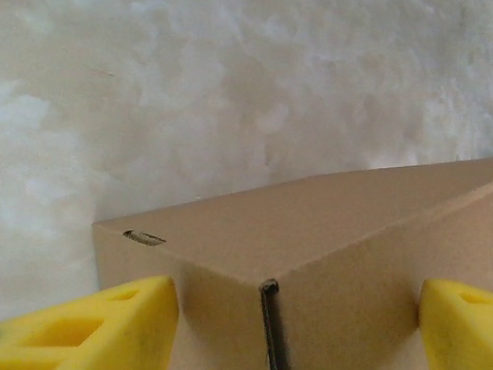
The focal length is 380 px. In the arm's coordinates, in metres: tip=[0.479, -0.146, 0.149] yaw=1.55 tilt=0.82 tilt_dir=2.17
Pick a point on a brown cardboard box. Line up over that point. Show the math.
Brown cardboard box: at (299, 275)
Spot straight below the gripper: (297, 297)
Gap right in the picture ≈ -0.011 m
Gap up in the picture ≈ 0.011 m
Picture right, in the arm's axes = (cos(yaw), sin(yaw)) = (cos(1.55), sin(1.55)) = (0.021, 1.000)
Picture up, in the arm's axes = (-sin(yaw), cos(yaw)) = (-1.000, 0.021)
Move = gap right * picture right + gap up * picture up = -0.011 * (0.021, 1.000) + 0.011 * (-1.000, 0.021) = (-0.011, -0.011) m
Goal = tip + move = (0.479, -0.146) + (-0.011, -0.011) = (0.468, -0.157) m
Length of the move = sqrt((-0.011)^2 + (-0.011)^2) = 0.016 m
Lined up already (within 0.02 m)? 0.016 < 0.02, so yes
